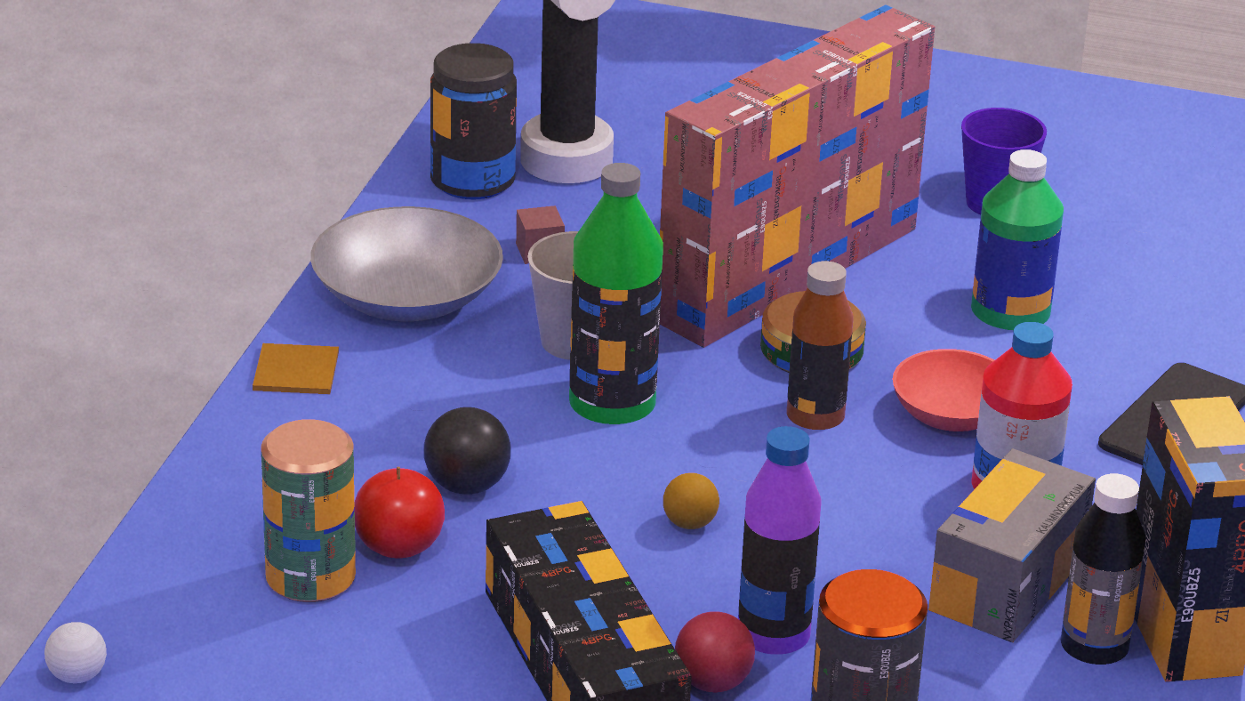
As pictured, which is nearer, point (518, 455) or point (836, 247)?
point (518, 455)

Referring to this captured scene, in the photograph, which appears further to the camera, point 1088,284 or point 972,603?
point 1088,284

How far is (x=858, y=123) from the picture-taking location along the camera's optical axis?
2669mm

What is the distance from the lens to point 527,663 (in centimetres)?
227.4

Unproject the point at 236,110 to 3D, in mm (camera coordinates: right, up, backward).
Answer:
(-555, 344, -4594)

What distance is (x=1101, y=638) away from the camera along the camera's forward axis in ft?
7.509

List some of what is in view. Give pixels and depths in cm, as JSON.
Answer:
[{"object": "cup", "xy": [995, 147], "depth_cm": 277.7}]

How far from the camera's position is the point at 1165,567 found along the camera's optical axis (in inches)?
89.34

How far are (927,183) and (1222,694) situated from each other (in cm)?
73.0

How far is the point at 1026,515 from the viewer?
7.628 ft

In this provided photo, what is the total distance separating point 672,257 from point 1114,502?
1.704 ft

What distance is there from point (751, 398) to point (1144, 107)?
63.8 cm

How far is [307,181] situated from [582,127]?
164.5 cm

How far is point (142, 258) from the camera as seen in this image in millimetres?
4249

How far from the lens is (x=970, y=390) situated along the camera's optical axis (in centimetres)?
258.3

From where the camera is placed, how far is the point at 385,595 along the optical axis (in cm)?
234.2

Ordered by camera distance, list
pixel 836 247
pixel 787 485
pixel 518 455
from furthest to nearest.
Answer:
1. pixel 836 247
2. pixel 518 455
3. pixel 787 485

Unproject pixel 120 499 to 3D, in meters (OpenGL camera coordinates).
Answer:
(-0.595, -0.177, -3.794)
